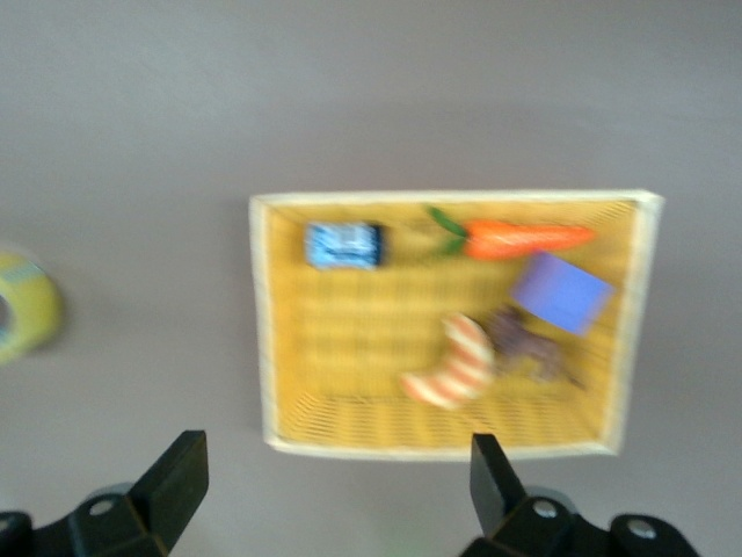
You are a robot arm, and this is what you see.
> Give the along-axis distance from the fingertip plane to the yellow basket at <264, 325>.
About 11.7 in
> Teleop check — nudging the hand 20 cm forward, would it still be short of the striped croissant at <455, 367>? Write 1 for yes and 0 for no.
1
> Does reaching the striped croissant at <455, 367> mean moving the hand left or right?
Right
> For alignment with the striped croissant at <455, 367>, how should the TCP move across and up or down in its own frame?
Right: 4.1 in, down: 3.0 in
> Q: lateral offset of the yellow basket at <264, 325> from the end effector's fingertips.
Left: 3.9 in
